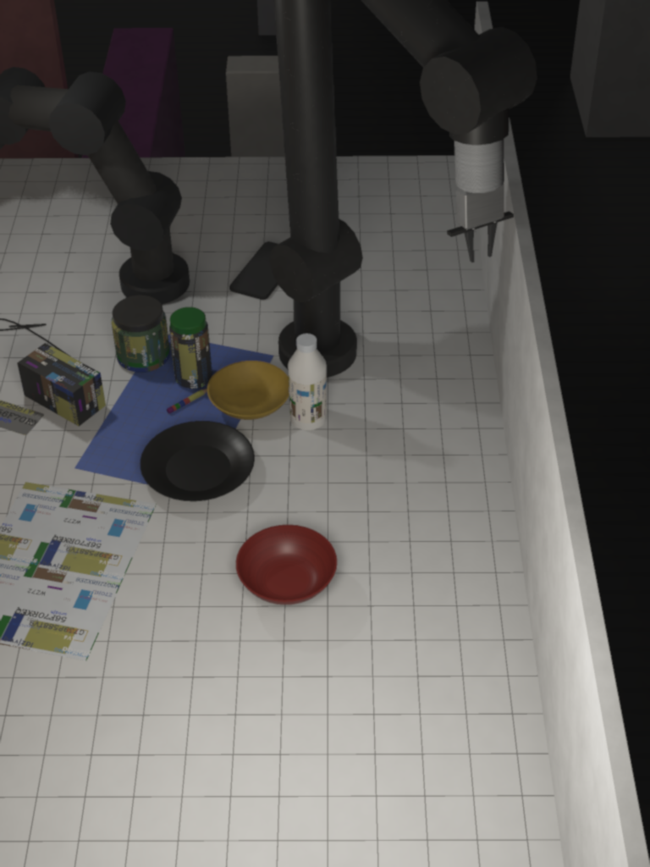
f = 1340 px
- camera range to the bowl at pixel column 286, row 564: 6.3 feet.
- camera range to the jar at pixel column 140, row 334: 7.1 feet.
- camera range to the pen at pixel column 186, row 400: 7.1 feet.
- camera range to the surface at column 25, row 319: 7.6 feet.
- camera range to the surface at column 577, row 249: 12.9 feet.
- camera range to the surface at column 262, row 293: 7.8 feet.
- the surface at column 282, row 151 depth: 11.7 feet.
